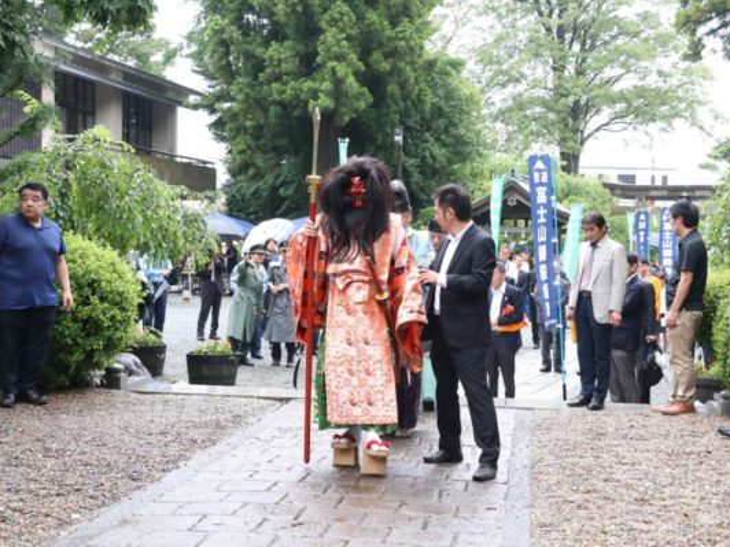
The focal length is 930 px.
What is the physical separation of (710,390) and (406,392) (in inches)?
158

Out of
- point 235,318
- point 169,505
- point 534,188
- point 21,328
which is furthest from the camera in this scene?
point 235,318

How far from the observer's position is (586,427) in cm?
747

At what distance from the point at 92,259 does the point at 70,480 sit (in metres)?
3.49

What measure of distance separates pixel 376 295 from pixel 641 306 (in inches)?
162

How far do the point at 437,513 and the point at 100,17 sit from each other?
5644mm

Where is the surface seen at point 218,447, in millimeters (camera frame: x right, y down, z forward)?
(-1024, 1221, 6492)

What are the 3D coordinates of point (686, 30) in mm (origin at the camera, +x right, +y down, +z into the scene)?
(6680, -5042, 19195)

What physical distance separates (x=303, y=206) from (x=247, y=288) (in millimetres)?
21363

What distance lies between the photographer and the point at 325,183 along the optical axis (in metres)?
5.70

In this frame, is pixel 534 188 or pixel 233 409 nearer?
pixel 233 409

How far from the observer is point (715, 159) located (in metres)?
24.6

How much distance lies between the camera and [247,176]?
110 feet

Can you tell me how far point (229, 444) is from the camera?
6.57m

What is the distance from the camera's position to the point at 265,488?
534 centimetres

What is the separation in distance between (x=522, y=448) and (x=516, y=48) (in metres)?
37.5

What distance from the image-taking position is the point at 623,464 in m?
6.11

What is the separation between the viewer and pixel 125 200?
10.9 metres

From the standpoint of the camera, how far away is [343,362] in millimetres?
5641

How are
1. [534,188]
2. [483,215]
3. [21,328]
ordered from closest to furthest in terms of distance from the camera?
1. [21,328]
2. [534,188]
3. [483,215]

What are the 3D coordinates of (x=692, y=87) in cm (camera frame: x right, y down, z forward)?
(1491, -850, 4214)

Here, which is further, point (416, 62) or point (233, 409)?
point (416, 62)
